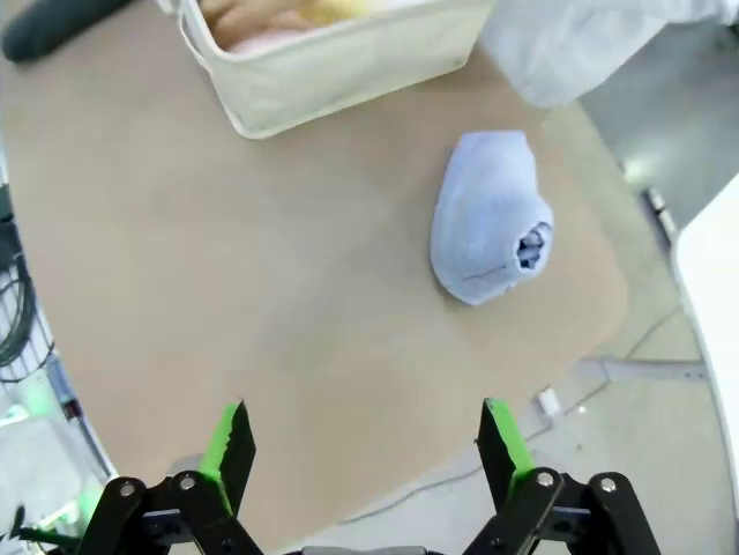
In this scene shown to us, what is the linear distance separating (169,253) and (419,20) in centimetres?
31.7

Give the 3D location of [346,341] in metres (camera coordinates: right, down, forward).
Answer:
(-0.022, 0.052, 0.389)

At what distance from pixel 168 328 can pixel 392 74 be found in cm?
33.4

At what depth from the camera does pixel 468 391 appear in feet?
1.312

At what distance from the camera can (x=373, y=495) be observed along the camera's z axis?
37.3 cm

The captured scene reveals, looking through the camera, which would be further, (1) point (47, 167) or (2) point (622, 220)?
(2) point (622, 220)

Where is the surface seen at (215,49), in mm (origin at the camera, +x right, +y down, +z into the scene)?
(-117, -180, 268)

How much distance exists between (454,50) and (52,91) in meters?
0.486

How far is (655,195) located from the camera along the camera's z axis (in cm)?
153.4

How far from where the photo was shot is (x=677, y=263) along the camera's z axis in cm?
48.4

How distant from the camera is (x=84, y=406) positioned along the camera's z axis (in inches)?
13.47

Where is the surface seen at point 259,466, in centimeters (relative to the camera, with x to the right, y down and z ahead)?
(-10.5, 17.0, 36.2)

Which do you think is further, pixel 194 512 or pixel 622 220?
pixel 622 220

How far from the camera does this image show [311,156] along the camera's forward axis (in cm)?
40.8

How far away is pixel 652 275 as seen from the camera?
4.921ft

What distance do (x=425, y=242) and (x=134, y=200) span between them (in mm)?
301

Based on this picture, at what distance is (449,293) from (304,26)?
0.289 metres

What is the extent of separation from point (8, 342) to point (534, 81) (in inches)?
32.47

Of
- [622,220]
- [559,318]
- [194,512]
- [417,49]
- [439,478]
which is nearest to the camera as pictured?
[194,512]

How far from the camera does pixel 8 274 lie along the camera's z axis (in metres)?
0.460

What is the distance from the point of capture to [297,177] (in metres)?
0.403

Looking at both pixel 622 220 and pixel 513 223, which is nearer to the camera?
pixel 513 223

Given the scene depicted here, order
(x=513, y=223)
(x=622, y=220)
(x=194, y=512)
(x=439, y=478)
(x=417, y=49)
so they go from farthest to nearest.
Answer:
(x=622, y=220)
(x=439, y=478)
(x=417, y=49)
(x=513, y=223)
(x=194, y=512)
